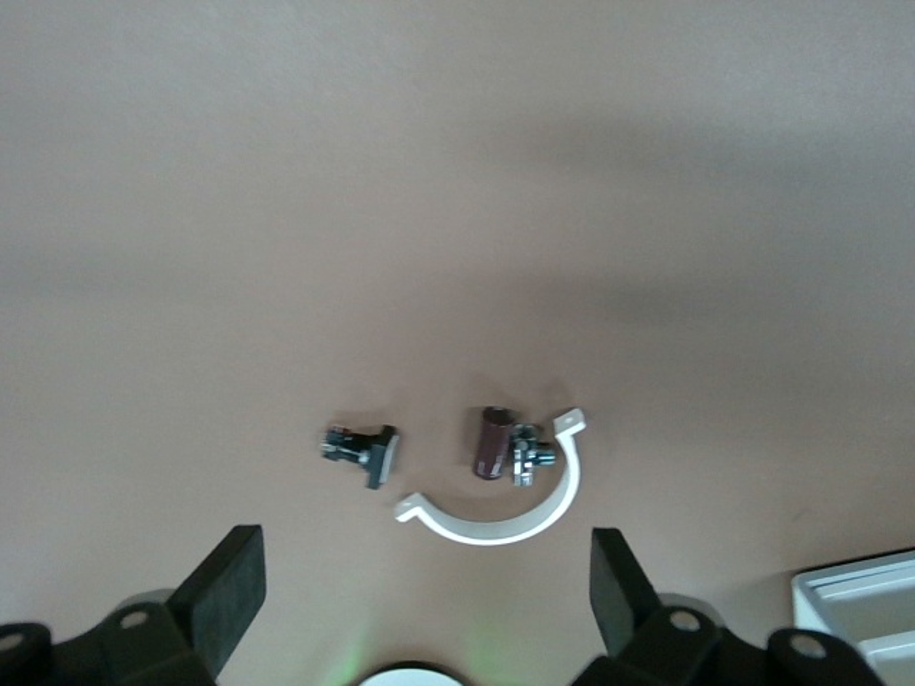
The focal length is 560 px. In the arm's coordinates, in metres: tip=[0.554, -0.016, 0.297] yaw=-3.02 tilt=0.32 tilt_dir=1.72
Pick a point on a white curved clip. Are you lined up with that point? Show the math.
White curved clip: pixel (468, 532)
Spot straight below the gripper: (444, 276)
Gap right in the image ~ 0.015 m
Gap up in the image ~ -0.255 m
Image right, in the arm's axes = (cos(yaw), sin(yaw)) = (cos(-3.02), sin(-3.02)) = (-0.993, -0.121)
Image up, in the arm's axes = (-sin(yaw), cos(yaw)) = (0.121, -0.993)
Move = gap right * image right + gap up * image up = 0.015 * (-0.993, -0.121) + (-0.255) * (0.121, -0.993) = (-0.046, 0.251) m
Goal = tip + move = (0.554, -0.016) + (-0.046, 0.251) = (0.508, 0.235) m
Distance to move = sqrt((-0.046)**2 + 0.251**2) = 0.255 m
Lined up (within 0.02 m)? 0.255 >= 0.02, so no
